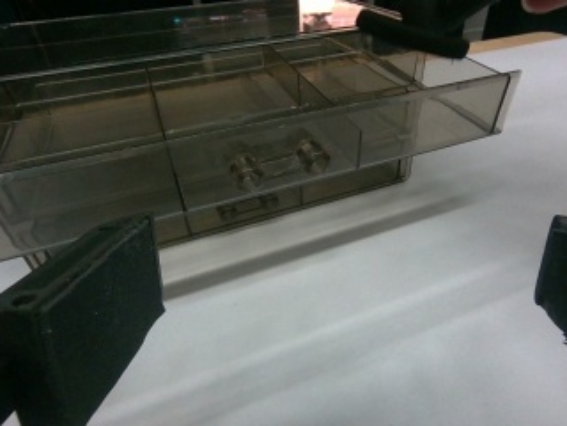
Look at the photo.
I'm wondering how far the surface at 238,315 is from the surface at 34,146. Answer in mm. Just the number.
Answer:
126
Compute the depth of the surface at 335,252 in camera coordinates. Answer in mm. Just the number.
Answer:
223
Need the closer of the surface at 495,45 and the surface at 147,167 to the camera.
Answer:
surface at 147,167
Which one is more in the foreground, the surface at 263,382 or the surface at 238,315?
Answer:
surface at 263,382
